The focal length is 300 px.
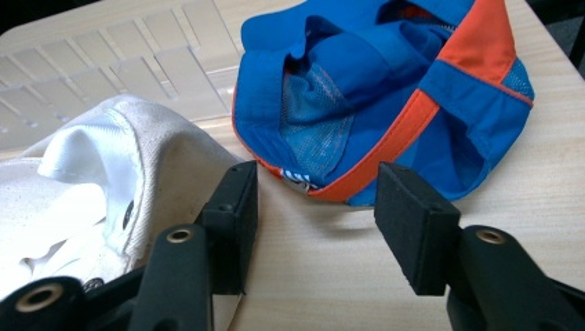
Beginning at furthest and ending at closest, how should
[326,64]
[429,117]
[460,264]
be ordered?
[326,64] → [429,117] → [460,264]

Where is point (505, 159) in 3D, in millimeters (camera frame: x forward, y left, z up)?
(162, -116, 3)

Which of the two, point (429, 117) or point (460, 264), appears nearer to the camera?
point (460, 264)

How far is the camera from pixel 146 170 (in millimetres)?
89

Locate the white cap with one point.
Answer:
[104,186]

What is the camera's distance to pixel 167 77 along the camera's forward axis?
0.218 metres

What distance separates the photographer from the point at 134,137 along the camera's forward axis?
9.0cm

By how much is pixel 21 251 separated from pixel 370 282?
0.258 metres

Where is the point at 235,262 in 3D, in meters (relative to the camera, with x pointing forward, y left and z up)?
(0.072, 0.014, -0.023)

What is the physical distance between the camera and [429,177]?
0.515 feet

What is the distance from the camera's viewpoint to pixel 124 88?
22.9cm

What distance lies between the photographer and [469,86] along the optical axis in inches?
5.78

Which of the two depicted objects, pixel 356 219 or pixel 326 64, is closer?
pixel 356 219

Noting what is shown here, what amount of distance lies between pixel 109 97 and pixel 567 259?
30.2 centimetres

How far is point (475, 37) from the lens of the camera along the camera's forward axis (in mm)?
150

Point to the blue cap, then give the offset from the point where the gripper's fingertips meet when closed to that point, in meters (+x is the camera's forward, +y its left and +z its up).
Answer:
(385,104), offset (0.083, -0.052, 0.046)

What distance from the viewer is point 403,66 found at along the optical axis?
0.177 m

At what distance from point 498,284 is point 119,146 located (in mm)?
100

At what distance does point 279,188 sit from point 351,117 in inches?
2.67
